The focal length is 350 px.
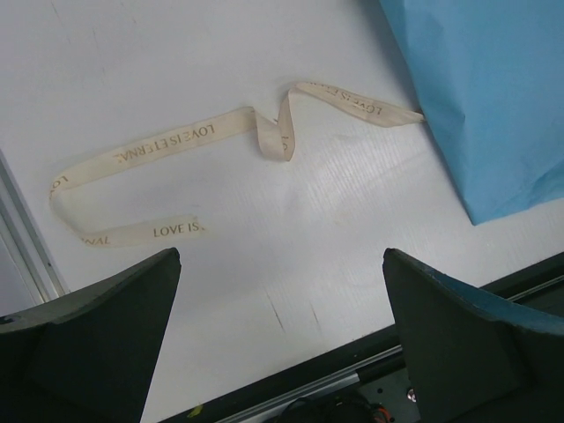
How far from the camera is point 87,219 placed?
394 mm

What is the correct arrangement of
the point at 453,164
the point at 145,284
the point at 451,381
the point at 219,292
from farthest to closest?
the point at 219,292 → the point at 453,164 → the point at 145,284 → the point at 451,381

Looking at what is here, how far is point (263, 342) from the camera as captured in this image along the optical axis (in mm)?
416

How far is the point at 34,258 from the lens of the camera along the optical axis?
16.00 inches

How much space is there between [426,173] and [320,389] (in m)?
0.280

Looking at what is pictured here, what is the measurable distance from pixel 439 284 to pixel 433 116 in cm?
30.4

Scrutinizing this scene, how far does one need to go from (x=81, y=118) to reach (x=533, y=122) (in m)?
0.480

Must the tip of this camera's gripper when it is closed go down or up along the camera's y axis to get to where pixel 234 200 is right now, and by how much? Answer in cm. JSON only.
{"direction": "up", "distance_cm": 4.5}

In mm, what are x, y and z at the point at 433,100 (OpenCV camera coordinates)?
(149, -124, 348)

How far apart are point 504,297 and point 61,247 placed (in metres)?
0.515

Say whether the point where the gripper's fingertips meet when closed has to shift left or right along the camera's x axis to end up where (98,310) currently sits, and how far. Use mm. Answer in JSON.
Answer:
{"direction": "left", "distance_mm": 44}

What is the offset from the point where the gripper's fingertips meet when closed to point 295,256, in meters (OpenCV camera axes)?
(0.017, 0.018, 0.258)

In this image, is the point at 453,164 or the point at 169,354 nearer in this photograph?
the point at 453,164

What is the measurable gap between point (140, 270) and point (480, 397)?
10.2 centimetres

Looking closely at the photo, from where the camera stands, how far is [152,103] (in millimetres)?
386

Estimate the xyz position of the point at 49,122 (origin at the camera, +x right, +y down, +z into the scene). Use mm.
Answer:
(-252, -113, 385)

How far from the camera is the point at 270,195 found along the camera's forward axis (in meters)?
0.400

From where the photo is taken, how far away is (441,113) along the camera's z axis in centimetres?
35.1

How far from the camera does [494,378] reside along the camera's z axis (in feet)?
0.242

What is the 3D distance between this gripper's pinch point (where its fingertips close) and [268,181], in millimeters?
258

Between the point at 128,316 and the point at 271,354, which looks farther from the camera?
the point at 271,354

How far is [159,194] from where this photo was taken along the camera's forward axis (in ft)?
1.295

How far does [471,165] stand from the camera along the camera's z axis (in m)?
0.360

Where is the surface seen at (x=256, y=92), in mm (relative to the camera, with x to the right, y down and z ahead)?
(-29, -147, 389)

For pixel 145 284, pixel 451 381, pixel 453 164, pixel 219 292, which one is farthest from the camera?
pixel 219 292

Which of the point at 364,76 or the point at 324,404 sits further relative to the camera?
the point at 324,404

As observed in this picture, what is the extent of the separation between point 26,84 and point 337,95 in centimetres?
33.5
